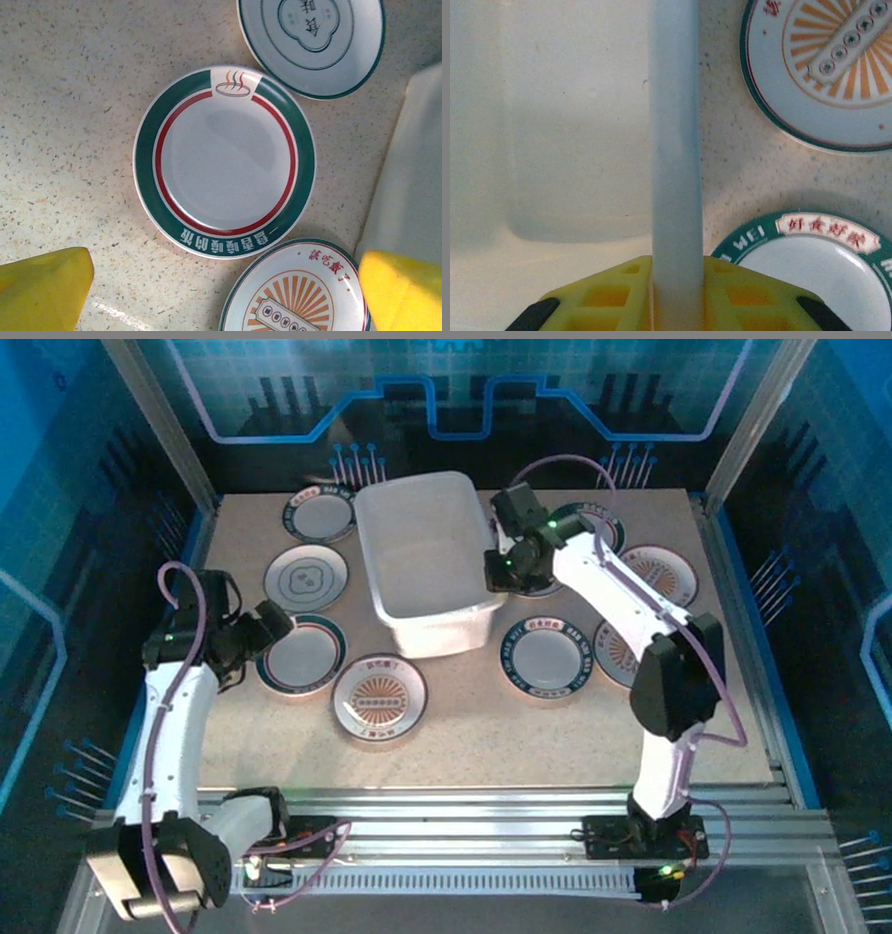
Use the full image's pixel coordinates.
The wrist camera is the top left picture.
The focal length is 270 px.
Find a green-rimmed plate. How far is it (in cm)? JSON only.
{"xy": [224, 162], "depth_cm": 26.6}
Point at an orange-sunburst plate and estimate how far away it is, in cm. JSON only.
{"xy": [297, 297], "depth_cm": 29.1}
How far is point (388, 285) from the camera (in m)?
0.08
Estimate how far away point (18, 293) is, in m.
0.06
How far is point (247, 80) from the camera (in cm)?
26.0
